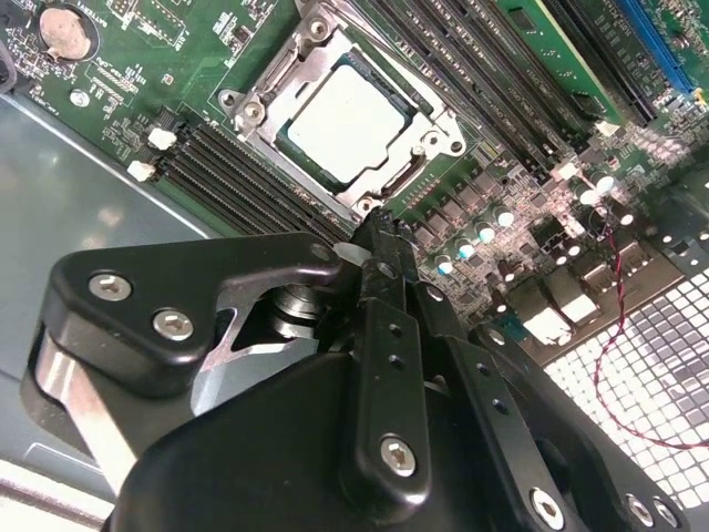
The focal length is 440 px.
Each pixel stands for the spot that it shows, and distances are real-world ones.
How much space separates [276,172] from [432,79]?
86mm

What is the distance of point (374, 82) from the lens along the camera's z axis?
7.61 inches

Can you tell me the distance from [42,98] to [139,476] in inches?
8.55

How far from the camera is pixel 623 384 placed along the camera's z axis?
8.00 inches

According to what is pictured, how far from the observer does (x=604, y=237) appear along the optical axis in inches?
8.52

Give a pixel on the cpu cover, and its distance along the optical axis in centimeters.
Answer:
(427, 123), 19.9 centimeters

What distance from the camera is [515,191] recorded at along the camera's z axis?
224mm

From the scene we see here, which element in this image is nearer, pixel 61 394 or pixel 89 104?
pixel 61 394

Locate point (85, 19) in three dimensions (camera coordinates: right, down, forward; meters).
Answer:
(-0.112, -0.103, 0.183)

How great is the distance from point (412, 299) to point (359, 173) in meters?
0.107

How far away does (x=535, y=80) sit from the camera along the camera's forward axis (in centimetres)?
19.2

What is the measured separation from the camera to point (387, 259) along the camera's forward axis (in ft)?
0.423

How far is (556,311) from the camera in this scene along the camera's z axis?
23.2 centimetres

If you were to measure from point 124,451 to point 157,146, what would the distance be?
6.52 inches

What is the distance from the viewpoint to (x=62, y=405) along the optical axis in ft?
0.246

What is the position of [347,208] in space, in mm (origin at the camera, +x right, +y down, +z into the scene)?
(-3, -29, 229)

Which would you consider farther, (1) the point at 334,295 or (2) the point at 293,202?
(2) the point at 293,202

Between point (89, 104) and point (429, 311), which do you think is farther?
point (89, 104)
